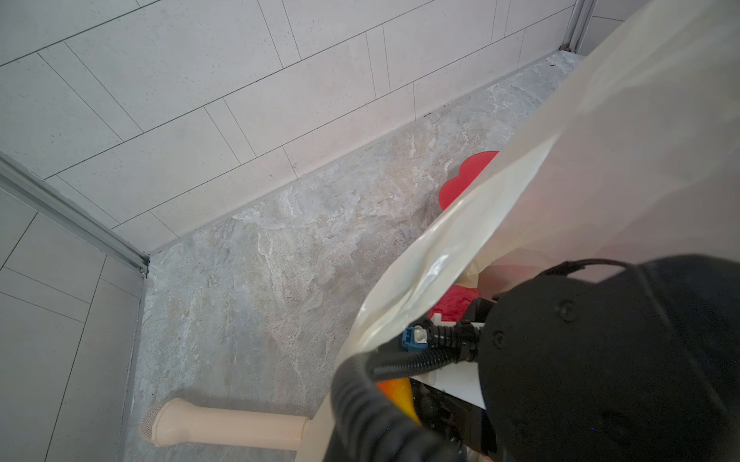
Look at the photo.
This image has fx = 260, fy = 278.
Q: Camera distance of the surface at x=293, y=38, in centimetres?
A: Approximately 45.2 centimetres.
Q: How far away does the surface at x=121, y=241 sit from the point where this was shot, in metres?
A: Approximately 0.504 metres.
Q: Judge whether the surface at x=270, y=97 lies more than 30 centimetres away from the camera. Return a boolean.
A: True
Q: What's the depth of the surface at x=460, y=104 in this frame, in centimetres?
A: Approximately 59.6 centimetres.
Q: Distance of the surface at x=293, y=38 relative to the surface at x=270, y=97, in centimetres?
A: Approximately 10.3 centimetres.
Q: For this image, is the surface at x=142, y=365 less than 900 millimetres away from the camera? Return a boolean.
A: True
